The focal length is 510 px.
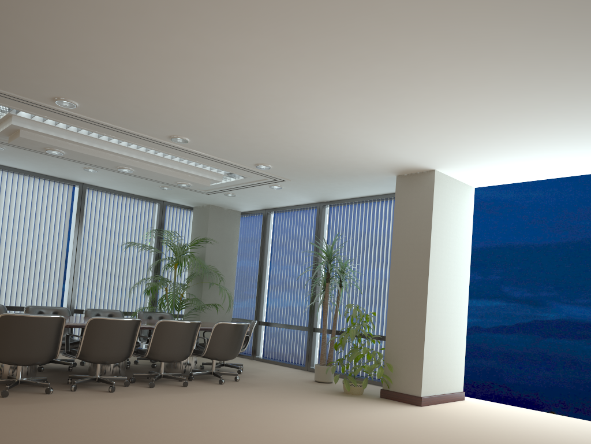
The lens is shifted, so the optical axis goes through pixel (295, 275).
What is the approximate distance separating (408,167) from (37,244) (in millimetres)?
6360

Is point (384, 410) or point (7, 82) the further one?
point (384, 410)

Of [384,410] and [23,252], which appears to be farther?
[23,252]

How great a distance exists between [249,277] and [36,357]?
574 centimetres

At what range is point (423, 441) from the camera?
15.3 ft

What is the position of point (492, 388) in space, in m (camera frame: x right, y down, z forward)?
(11.68, 6.64, 30.24)

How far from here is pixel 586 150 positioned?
5446 millimetres

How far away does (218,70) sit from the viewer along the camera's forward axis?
4.22m

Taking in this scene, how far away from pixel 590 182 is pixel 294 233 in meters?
26.2

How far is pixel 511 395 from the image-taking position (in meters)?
29.9

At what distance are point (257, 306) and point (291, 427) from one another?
5.52 metres

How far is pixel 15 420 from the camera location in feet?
14.2

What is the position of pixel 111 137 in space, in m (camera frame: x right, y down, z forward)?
(-2.26, -1.70, 6.26)

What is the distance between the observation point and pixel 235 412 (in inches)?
208

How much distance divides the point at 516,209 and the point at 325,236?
25.1m

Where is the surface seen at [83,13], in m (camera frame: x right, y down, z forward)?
(-1.46, -1.81, 3.51)

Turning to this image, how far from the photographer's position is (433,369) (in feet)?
21.8

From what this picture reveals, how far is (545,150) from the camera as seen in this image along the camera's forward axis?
5.54 metres

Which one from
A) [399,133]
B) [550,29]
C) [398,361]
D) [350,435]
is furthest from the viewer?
[398,361]

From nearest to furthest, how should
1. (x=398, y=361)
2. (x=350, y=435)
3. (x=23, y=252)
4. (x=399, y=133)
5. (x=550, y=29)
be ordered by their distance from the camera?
(x=550, y=29)
(x=350, y=435)
(x=399, y=133)
(x=398, y=361)
(x=23, y=252)

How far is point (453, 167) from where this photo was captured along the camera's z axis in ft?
21.2

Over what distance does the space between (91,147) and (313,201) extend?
401cm

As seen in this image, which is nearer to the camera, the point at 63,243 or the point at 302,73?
the point at 302,73
